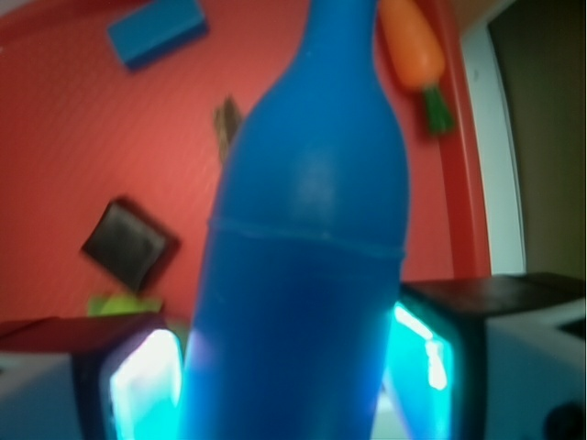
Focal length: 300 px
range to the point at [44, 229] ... 22.8 cm.
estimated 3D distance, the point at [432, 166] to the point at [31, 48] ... 33.4 cm.
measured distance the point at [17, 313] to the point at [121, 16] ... 25.4 cm.
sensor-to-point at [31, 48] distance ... 22.0 cm.
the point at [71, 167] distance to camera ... 22.6 cm.
